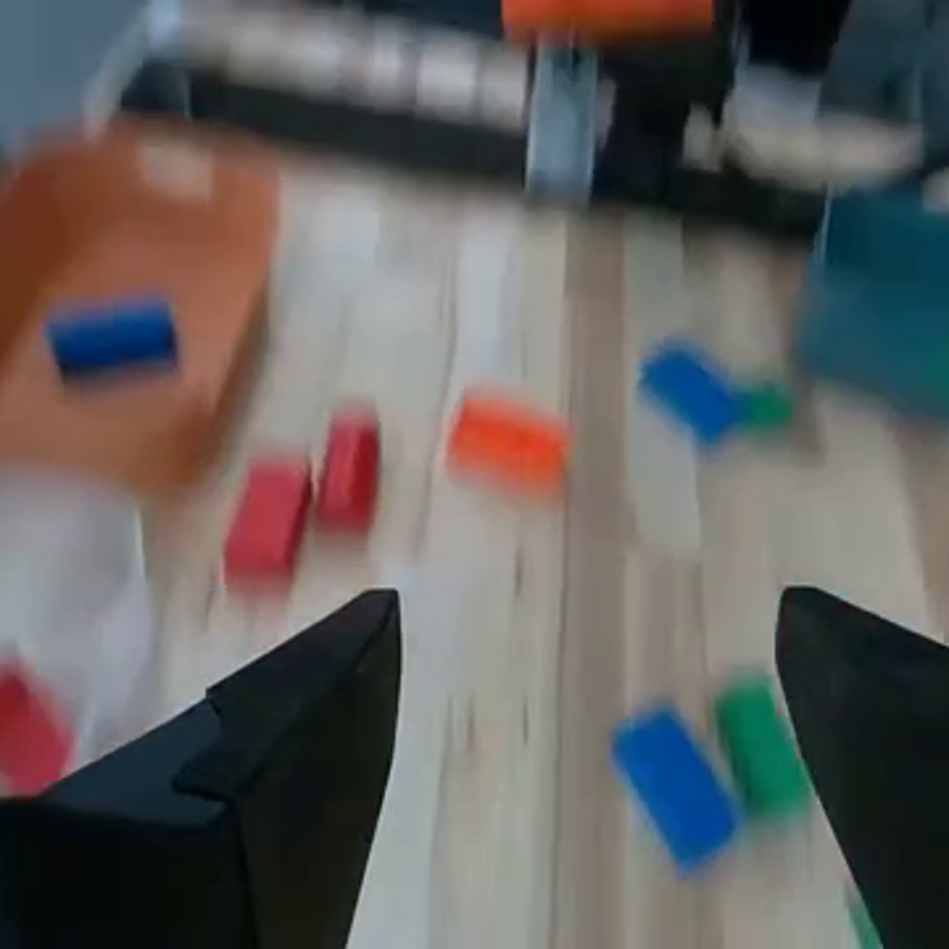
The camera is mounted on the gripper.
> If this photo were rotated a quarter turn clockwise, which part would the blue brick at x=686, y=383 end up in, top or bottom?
bottom
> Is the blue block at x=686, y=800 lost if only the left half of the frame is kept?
yes
